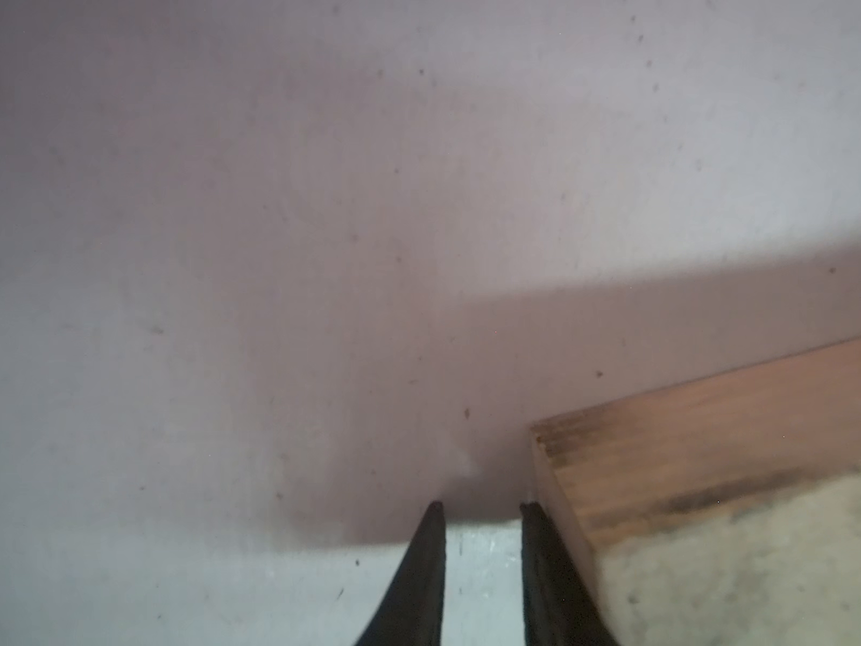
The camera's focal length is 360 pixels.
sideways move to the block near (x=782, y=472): 56 mm right
